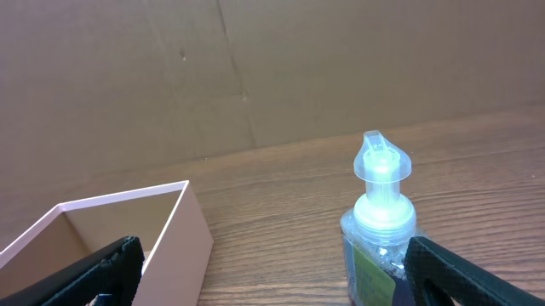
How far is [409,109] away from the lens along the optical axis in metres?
0.58

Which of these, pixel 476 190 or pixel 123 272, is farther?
pixel 476 190

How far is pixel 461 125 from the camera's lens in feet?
1.79

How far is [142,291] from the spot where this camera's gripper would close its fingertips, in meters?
0.18

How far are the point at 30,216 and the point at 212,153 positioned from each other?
40.2 cm

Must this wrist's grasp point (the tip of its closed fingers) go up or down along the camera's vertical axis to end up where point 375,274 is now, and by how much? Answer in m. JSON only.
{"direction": "down", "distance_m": 0.054}

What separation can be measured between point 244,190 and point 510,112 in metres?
0.55

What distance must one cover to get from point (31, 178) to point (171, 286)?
717 mm

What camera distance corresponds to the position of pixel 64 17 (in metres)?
0.54

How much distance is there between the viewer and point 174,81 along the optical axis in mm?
585

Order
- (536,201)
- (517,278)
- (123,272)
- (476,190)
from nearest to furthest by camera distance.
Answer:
1. (123,272)
2. (517,278)
3. (536,201)
4. (476,190)

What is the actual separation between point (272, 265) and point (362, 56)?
425 mm

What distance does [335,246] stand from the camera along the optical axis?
1.108 ft

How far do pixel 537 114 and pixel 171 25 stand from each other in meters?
0.72

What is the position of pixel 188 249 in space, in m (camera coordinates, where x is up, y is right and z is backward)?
(-0.110, -0.091, -0.309)

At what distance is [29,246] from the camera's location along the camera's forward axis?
0.32 meters

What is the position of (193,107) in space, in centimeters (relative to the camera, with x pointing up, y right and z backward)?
(9.8, -16.8, -61.0)

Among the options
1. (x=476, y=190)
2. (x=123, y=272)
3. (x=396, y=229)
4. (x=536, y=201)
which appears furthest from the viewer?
(x=476, y=190)

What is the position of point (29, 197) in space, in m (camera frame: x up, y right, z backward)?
(-0.113, -0.594, -0.675)

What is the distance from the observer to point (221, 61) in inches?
22.09

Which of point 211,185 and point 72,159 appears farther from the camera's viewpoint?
point 72,159

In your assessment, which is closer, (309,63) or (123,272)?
(123,272)

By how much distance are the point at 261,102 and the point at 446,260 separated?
0.54 m

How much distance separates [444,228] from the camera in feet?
1.07

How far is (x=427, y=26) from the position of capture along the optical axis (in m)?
0.51

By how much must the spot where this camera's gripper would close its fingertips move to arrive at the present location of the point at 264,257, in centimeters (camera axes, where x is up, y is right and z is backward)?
(-9.7, -0.7, -25.1)

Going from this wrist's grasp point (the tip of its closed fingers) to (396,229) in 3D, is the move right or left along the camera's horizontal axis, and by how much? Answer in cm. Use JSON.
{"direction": "right", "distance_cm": 8.8}
